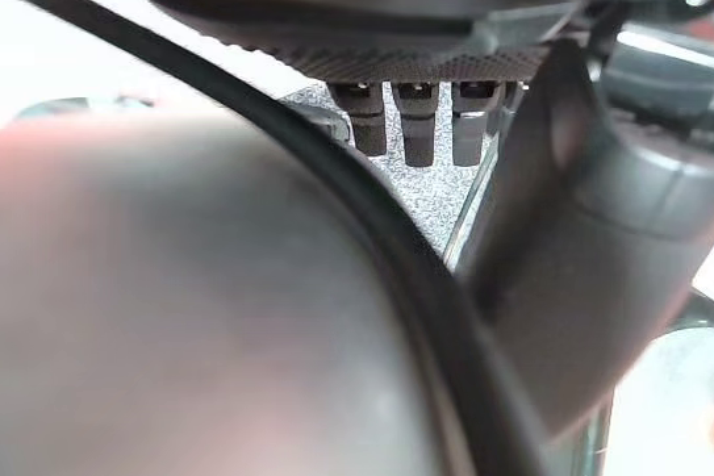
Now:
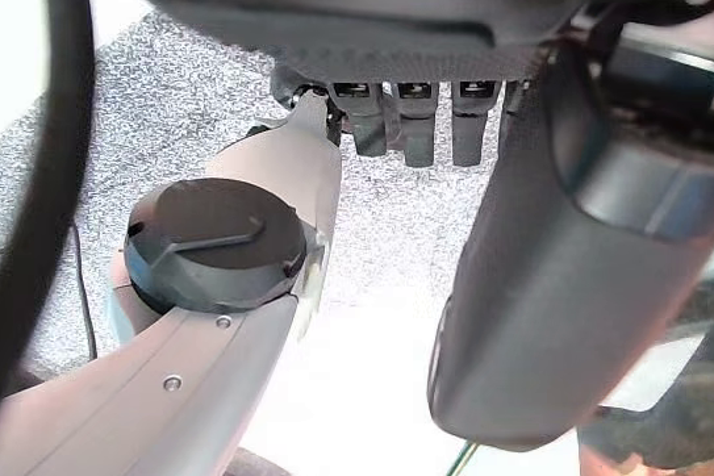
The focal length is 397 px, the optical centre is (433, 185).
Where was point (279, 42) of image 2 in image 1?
on the gripper
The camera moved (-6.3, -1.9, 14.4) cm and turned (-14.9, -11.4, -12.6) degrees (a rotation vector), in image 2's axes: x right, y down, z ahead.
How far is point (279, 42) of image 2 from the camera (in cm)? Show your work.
Same point in image 1: it moves with the camera, so can't triangulate
Depth by eye ≈ 6.5 cm
